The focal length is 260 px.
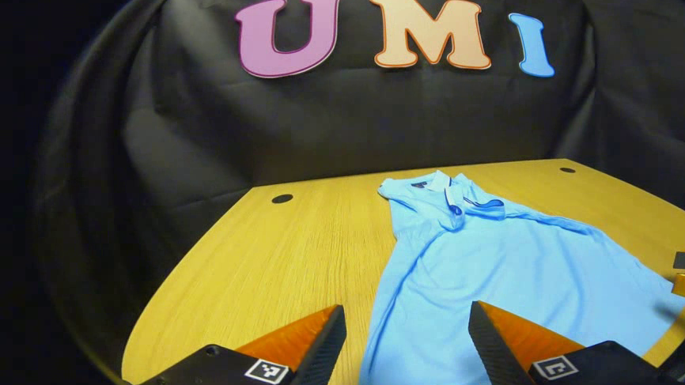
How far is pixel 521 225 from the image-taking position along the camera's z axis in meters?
0.317

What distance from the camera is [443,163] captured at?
68.6 cm

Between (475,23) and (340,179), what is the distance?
0.653 meters

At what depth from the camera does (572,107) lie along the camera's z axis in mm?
545

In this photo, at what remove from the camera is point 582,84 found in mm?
499

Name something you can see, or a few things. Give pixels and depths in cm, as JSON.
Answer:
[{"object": "light blue polo shirt", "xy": [499, 277], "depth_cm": 23.2}, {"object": "wooden table", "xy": [270, 263], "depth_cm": 34.6}]

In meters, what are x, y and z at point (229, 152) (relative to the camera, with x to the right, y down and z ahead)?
(-0.339, -0.134, 0.689)

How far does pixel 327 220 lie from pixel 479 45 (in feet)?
2.177

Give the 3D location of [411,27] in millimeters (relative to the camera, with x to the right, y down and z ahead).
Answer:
(146, -507, 523)

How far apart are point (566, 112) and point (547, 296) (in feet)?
2.570

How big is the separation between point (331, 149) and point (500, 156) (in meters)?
0.510

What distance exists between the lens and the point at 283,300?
0.263m

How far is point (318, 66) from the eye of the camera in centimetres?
58.7

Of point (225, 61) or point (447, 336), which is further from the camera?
point (225, 61)

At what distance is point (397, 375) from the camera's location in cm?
15.1

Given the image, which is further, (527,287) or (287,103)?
(287,103)

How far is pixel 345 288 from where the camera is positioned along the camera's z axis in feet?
0.890

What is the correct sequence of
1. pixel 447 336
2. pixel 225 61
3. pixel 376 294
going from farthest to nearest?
1. pixel 225 61
2. pixel 376 294
3. pixel 447 336
